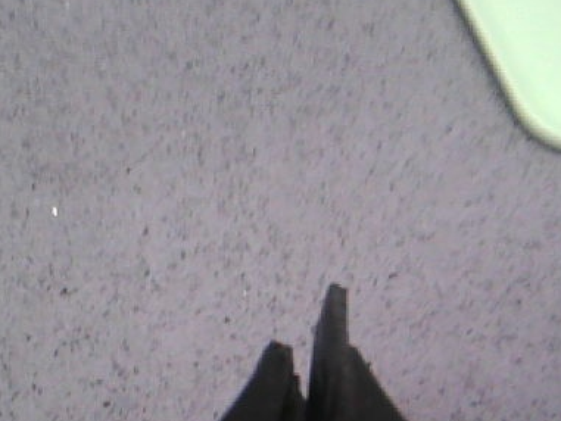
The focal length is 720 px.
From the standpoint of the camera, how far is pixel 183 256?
0.31 m

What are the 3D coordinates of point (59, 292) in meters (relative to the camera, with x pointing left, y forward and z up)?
(0.091, 0.303, -0.034)

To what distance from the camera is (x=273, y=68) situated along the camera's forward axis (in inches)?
14.40

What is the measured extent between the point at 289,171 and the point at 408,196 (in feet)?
0.18

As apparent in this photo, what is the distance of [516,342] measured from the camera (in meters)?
0.29

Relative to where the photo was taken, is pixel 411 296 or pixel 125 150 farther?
pixel 125 150

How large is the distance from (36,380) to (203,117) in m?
0.14

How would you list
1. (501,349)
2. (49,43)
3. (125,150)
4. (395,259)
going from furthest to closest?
(49,43), (125,150), (395,259), (501,349)

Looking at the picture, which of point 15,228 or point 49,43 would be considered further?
point 49,43

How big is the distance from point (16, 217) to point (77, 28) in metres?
0.11

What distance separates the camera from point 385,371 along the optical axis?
28.5 centimetres

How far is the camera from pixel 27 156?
33.8 centimetres

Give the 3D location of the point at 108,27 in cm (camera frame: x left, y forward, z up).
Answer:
(8.8, 38.0, 9.3)

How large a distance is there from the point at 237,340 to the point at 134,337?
41 millimetres

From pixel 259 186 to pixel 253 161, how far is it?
1.4 centimetres

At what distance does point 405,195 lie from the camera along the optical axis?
0.33m

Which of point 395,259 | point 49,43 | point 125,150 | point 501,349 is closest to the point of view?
point 501,349

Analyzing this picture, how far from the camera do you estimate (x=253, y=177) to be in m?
0.33

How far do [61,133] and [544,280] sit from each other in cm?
22.8

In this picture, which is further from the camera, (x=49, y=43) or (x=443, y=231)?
(x=49, y=43)

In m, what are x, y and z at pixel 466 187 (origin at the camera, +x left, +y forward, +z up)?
(-0.086, 0.329, 0.011)

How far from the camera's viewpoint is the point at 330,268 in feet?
1.01

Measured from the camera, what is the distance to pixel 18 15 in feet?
1.25
